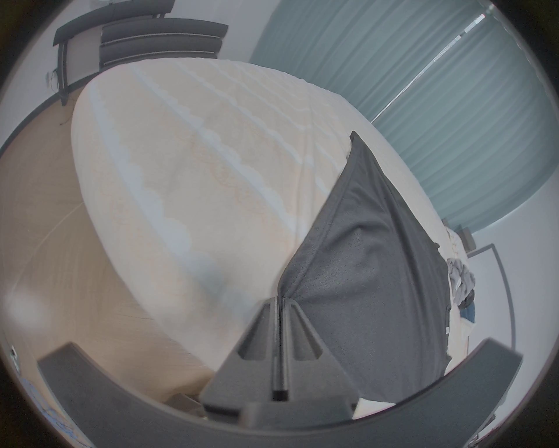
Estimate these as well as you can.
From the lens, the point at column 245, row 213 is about 108 mm away.
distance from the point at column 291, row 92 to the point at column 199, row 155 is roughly 354 mm
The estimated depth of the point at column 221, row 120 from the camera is 139 mm.
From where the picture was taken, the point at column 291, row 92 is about 307 mm away.
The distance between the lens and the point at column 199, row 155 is 109 mm.
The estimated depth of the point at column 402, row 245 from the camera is 212 mm.
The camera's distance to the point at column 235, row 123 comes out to 147 mm.
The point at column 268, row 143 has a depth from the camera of 156 mm.
